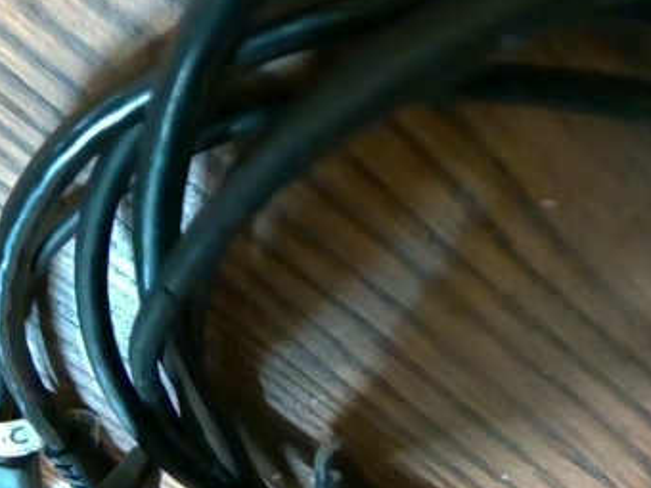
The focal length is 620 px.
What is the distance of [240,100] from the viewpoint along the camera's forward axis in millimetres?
64

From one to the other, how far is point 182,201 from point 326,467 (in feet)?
0.14

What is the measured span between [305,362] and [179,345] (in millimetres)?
19

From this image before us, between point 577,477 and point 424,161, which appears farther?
point 577,477

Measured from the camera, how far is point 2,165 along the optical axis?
0.07 m

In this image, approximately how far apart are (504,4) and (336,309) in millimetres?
41

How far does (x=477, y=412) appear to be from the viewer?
3.46 inches

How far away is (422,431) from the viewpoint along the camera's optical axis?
92mm

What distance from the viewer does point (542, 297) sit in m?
0.07

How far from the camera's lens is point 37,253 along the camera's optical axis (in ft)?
0.26

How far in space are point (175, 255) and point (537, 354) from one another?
0.151 ft

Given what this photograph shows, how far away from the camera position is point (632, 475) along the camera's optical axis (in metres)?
0.09

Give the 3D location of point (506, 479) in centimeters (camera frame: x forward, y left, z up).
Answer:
(9.6, -2.7, -3.5)

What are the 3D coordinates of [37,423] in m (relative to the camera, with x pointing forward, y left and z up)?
(0.097, 0.048, -0.030)

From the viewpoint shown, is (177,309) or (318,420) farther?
(318,420)

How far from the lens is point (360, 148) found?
6.7cm

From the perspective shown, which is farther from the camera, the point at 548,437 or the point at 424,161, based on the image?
the point at 548,437

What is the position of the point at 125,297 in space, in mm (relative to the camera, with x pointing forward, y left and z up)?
(84, 28, -7)

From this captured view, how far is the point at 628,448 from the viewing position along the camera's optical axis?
87mm

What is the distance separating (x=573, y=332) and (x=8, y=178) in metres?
0.07

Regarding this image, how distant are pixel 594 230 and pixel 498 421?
1.29 inches
